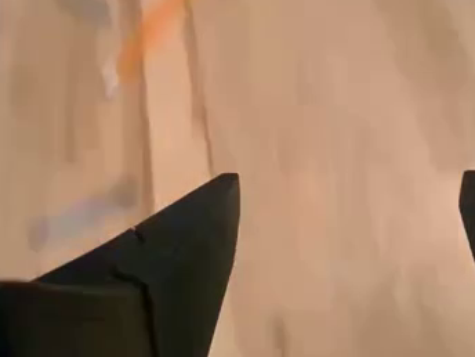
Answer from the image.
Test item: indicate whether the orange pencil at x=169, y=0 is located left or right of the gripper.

left

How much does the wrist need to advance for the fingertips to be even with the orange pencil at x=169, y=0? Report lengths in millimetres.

305 millimetres

